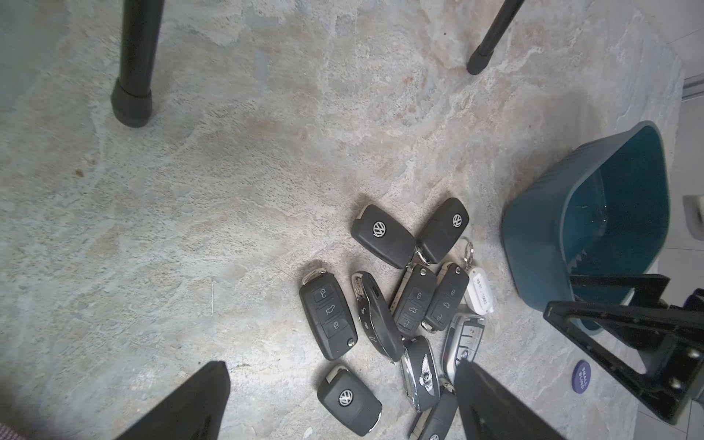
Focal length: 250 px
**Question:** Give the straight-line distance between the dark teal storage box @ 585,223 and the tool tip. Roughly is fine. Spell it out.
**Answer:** Seventeen inches

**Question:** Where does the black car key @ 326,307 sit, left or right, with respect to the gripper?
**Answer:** Left

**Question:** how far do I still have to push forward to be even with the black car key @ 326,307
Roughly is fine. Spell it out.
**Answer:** Three inches

